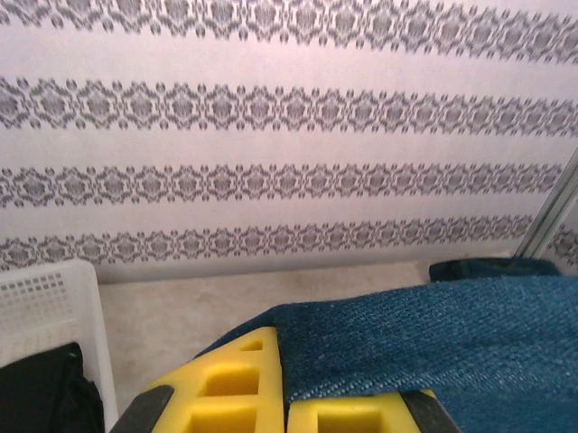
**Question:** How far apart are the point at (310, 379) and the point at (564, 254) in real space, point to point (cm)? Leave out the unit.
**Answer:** 98.5

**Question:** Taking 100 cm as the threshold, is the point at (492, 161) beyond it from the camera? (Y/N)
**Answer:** N

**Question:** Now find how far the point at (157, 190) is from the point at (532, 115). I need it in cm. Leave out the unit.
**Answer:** 71.8

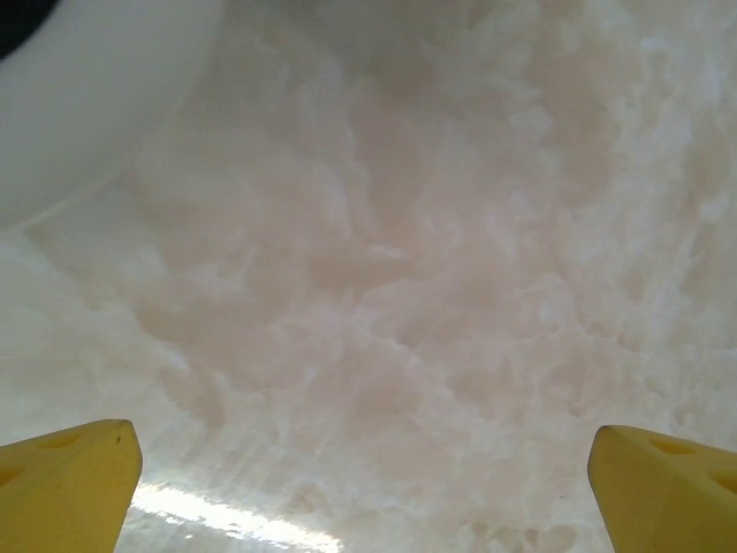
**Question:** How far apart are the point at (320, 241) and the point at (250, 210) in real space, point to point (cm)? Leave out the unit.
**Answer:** 2.7

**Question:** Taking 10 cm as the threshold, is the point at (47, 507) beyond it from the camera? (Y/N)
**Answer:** N

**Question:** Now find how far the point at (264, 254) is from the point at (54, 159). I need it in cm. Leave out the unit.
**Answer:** 6.8

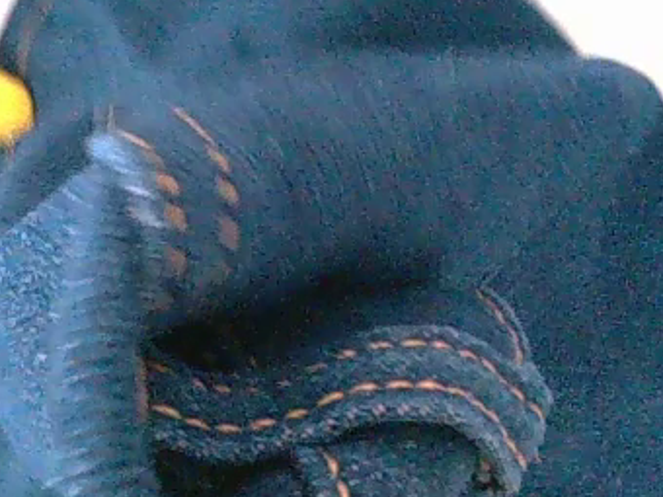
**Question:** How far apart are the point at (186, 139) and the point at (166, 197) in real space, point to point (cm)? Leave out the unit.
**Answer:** 0.8

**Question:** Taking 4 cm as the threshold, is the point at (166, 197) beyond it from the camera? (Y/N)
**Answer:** Y

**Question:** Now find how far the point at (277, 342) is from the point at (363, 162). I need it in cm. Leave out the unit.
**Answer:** 2.3

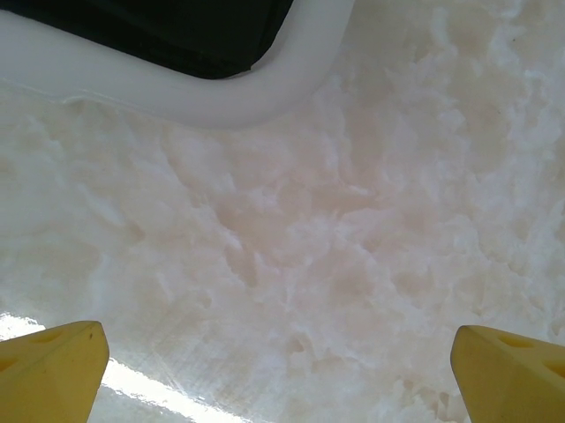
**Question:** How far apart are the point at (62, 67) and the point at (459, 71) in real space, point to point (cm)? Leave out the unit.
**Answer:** 24.2

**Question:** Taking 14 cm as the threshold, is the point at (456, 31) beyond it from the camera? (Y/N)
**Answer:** Y

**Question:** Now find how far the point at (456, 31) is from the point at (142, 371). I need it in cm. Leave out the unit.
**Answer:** 29.3

